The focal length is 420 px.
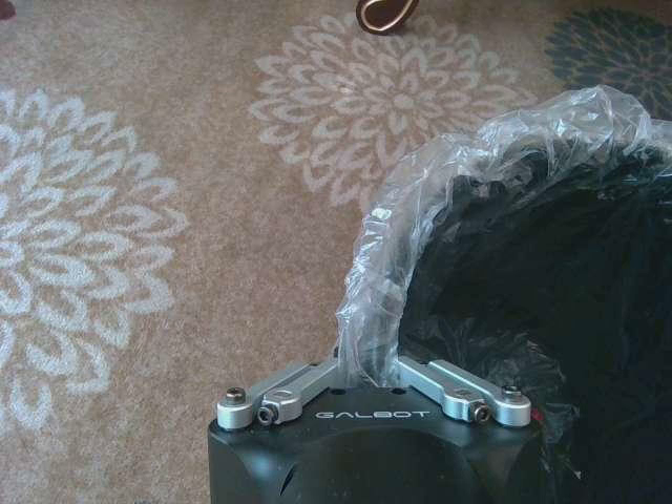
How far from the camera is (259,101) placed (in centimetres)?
60.1

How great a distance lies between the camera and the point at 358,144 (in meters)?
0.590

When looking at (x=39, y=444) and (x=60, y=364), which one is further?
(x=60, y=364)

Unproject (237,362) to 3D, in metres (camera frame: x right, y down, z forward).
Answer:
(-0.106, 0.111, 0.437)

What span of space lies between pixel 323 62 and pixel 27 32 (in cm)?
43.4

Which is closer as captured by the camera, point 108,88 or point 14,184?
point 14,184

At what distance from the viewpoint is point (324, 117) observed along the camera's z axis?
603 mm

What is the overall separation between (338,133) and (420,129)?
0.126 metres

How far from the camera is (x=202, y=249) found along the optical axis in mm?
488

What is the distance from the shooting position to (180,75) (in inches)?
23.73

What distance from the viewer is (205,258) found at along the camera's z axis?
1.587 feet

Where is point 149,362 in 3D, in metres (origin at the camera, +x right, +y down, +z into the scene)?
(-0.195, 0.109, 0.426)

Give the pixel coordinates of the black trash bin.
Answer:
(546,316)

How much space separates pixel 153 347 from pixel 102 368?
5.2cm

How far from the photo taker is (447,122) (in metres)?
0.632

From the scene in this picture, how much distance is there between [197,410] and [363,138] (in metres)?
0.413

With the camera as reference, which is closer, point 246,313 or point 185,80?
point 246,313

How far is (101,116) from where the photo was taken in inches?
21.74
